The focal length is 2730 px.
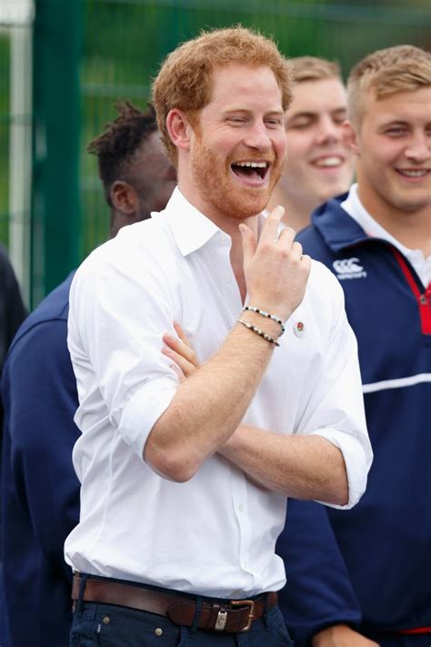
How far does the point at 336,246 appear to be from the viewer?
8859mm

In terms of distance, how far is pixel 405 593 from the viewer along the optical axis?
8477mm

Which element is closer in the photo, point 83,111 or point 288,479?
point 288,479

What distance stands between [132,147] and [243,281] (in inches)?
123

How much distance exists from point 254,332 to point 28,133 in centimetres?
911

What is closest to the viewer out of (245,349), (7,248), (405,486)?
(245,349)

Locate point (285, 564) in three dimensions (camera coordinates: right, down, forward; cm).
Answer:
(20, 67, 758)

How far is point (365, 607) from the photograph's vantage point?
27.7 feet

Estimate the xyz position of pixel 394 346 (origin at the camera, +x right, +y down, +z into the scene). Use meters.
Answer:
(0.56, 0.07, 8.60)

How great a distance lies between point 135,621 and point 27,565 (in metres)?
1.70

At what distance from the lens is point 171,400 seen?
19.2 feet

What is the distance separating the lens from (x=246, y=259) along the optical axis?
21.1 ft

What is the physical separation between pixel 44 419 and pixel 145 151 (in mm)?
2406

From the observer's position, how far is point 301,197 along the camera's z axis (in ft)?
39.5

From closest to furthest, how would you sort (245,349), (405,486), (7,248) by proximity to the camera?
1. (245,349)
2. (405,486)
3. (7,248)

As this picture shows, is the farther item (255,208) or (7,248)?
(7,248)

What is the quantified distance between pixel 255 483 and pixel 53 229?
8507 mm

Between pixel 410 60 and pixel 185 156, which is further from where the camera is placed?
pixel 410 60

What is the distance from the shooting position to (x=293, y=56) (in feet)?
51.0

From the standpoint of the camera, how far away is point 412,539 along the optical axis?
8422 mm

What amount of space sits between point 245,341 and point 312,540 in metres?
1.69

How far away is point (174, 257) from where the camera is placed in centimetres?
657

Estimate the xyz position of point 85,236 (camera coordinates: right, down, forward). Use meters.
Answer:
(-0.72, -0.48, 15.01)
